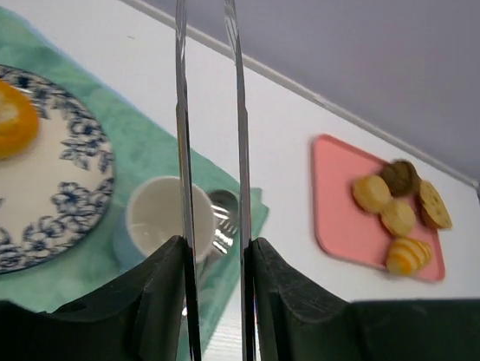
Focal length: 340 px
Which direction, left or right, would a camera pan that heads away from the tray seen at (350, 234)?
Left
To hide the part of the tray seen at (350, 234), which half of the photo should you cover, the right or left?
Right
